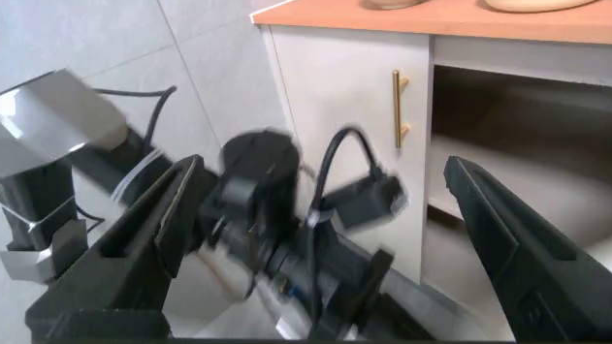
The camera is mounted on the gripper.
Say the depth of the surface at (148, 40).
59.7 centimetres.
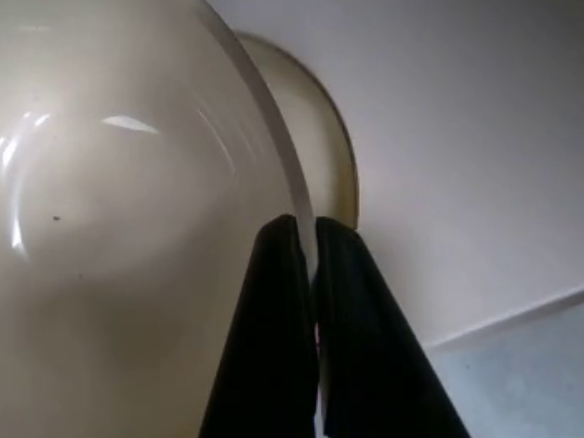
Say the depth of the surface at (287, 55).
22.8 centimetres.
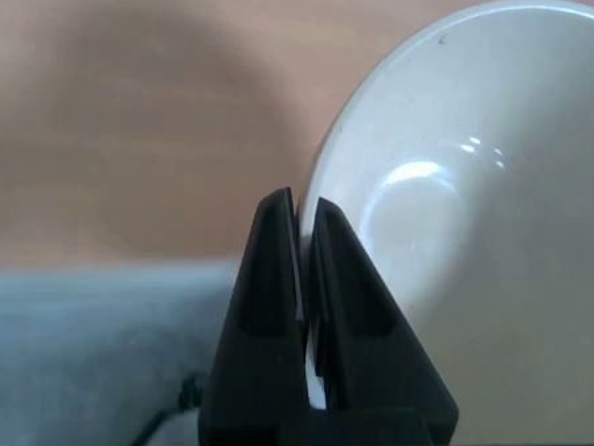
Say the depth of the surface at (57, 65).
18.6 centimetres.
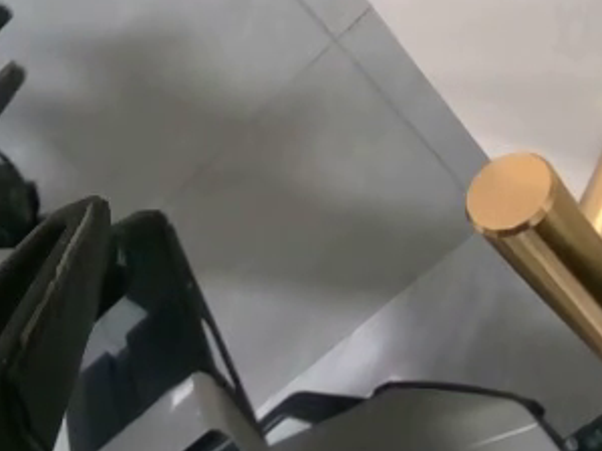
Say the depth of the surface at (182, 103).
67.8 centimetres.
